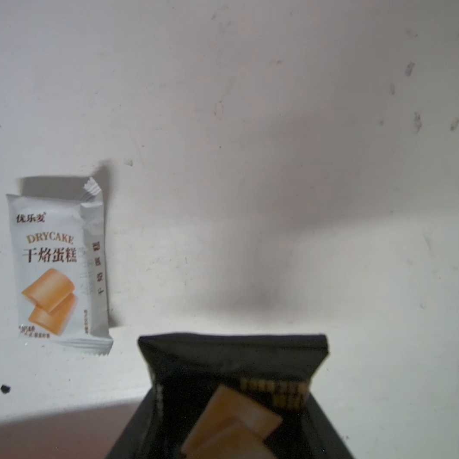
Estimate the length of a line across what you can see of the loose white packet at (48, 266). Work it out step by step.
True size ≈ 4.7 cm
Edge pixels: (14, 269), (105, 263)
Apparent size = √((105 − 14)² + (269 − 263)²) = 91 px
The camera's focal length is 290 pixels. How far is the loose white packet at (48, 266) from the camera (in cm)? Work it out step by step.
Depth = focal length × true size / apparent size = 290 × 4.7 / 91 = 15.0 cm
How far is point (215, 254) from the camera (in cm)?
15.6
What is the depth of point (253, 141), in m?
0.15
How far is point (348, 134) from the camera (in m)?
0.15
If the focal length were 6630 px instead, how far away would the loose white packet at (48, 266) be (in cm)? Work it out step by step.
Depth = focal length × true size / apparent size = 6630 × 4.7 / 91 = 342.4 cm
